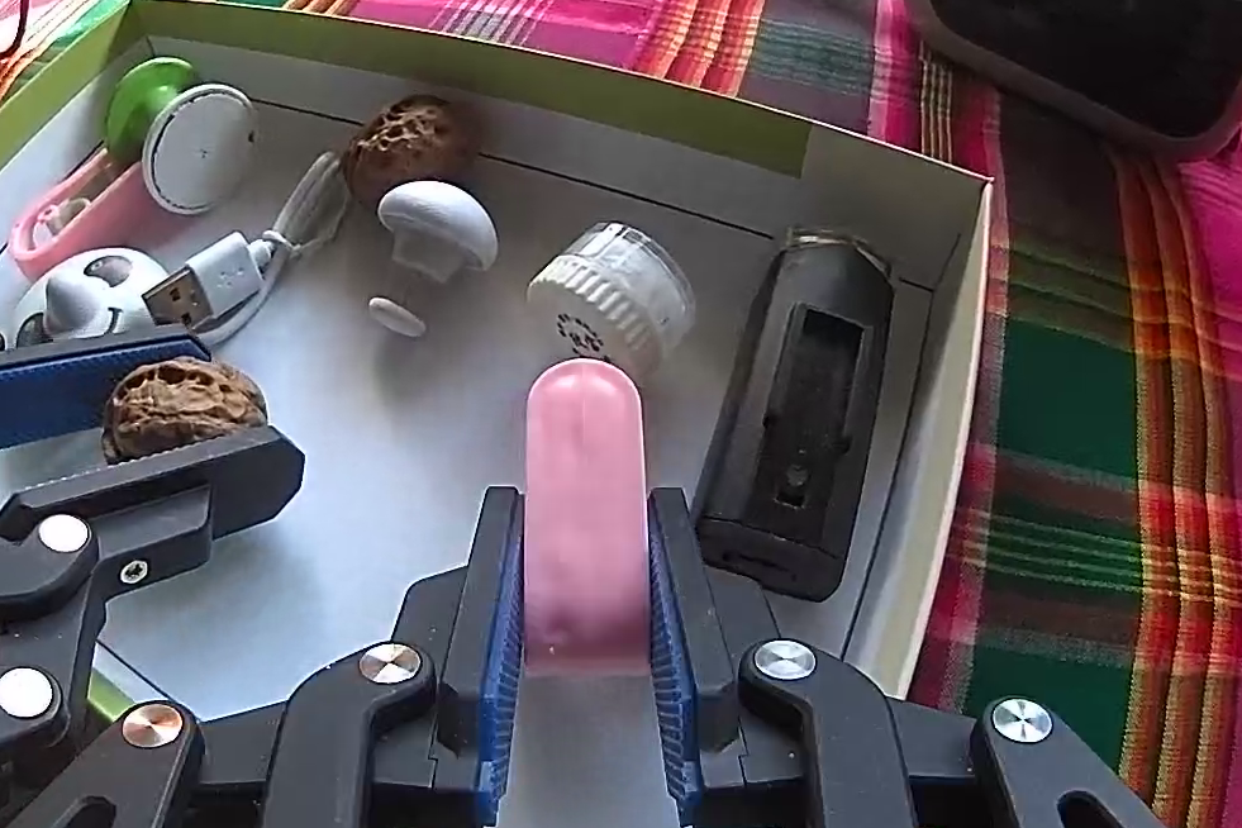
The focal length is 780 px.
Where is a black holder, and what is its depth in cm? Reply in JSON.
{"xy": [803, 419], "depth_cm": 12.0}
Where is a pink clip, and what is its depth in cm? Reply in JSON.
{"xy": [584, 483], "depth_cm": 11.0}
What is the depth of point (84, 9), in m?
0.27
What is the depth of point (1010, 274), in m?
0.16
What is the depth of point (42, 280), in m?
0.15
